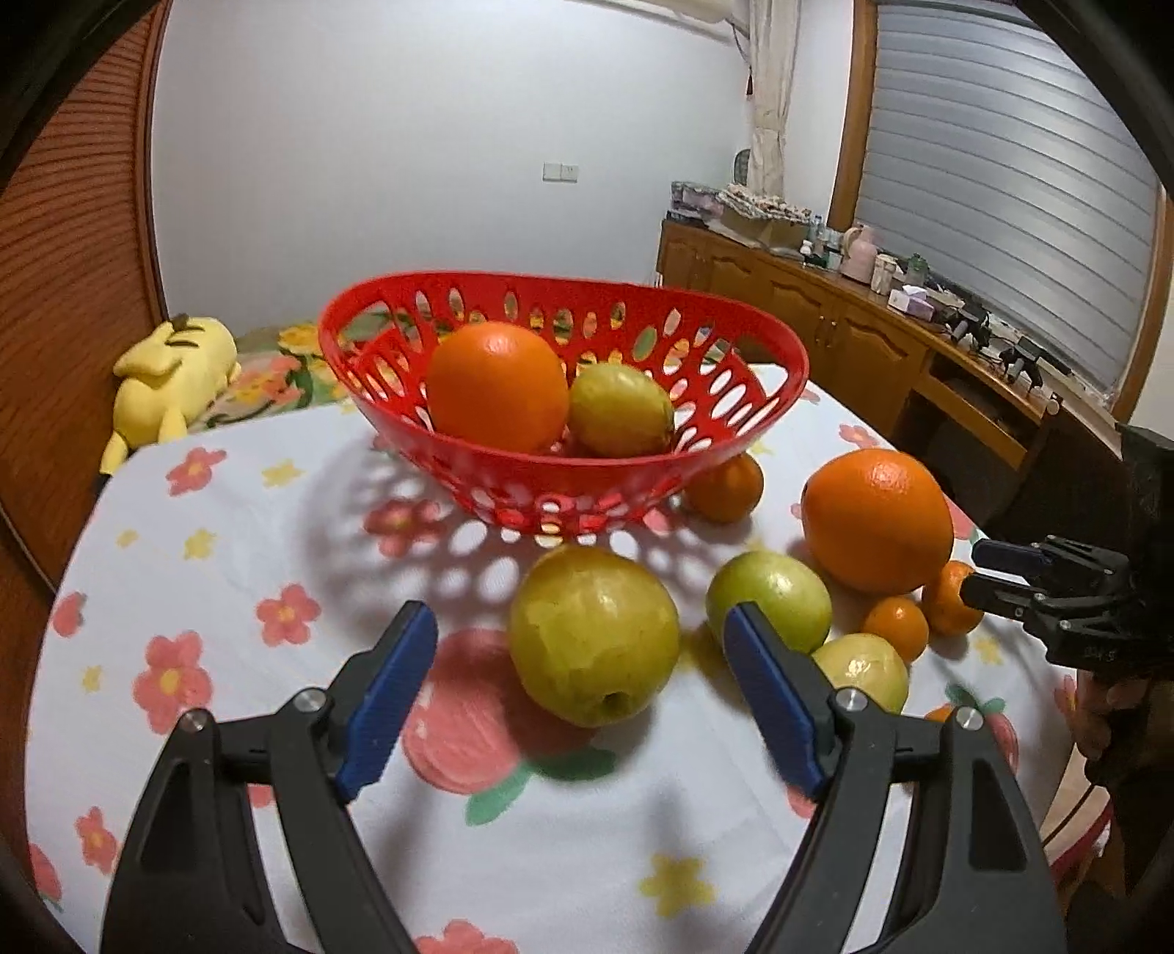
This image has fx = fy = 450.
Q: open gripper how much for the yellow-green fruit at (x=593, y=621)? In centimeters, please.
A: 5.9 cm.
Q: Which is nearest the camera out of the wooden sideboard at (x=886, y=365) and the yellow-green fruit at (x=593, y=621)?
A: The yellow-green fruit.
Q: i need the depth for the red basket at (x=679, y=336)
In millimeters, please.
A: 300 mm.
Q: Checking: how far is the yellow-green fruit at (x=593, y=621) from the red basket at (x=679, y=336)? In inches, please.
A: 9.1 in.
